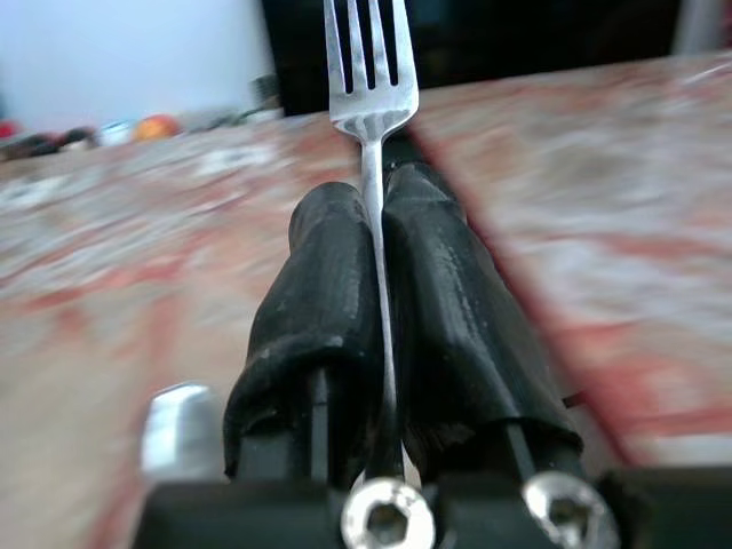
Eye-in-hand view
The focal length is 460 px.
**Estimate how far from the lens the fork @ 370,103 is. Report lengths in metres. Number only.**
0.112

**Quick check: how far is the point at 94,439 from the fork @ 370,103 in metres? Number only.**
0.207

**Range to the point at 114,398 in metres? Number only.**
0.242

